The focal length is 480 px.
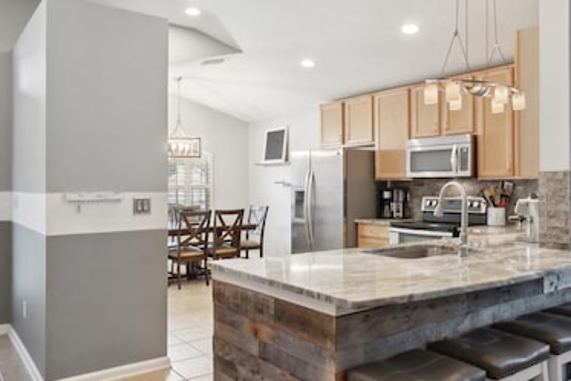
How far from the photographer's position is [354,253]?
8.93 ft

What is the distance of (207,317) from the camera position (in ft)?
14.9

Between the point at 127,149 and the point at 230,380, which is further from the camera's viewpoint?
the point at 127,149

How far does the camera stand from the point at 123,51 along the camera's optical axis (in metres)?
3.12

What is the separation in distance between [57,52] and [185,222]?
3.00 metres

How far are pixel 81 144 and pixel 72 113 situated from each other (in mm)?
196

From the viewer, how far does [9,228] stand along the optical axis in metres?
3.85

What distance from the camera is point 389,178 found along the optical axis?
554cm

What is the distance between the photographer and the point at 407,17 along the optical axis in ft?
13.7

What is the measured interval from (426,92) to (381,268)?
3.44 feet

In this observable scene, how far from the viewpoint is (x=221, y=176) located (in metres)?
7.94

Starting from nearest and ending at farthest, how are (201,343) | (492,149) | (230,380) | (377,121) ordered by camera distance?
(230,380)
(201,343)
(492,149)
(377,121)

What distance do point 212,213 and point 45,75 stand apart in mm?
3182

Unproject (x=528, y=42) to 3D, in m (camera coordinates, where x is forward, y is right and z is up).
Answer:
(3.47, 1.63, 1.00)

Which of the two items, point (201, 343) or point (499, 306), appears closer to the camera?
point (499, 306)

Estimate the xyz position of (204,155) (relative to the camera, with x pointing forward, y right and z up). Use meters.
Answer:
(7.74, -1.34, 0.57)

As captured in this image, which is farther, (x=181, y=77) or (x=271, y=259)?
(x=181, y=77)

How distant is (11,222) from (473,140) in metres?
4.21

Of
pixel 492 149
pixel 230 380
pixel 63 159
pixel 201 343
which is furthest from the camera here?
pixel 492 149

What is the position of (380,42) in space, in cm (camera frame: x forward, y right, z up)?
(465, 87, 138)

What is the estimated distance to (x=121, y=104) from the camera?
311 centimetres

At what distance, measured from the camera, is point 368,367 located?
1754 mm

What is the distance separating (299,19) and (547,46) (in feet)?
6.84
